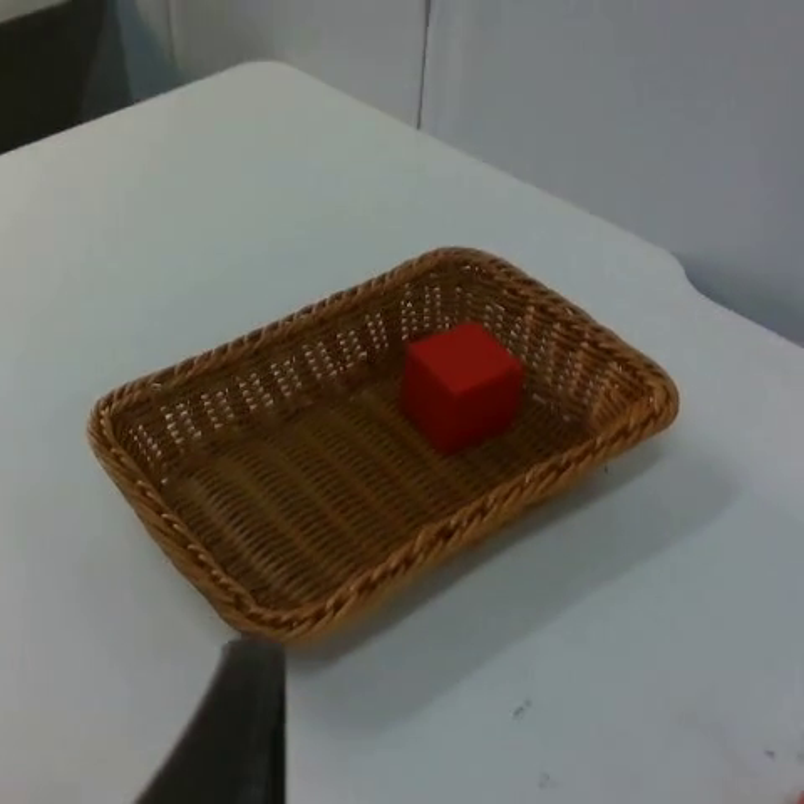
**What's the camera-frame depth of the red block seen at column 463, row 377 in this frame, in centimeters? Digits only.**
57.0

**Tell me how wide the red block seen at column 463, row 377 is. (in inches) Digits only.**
3.0

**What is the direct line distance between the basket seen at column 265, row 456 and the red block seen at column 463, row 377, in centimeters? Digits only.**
12.4

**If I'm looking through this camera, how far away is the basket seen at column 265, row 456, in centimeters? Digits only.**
60.4

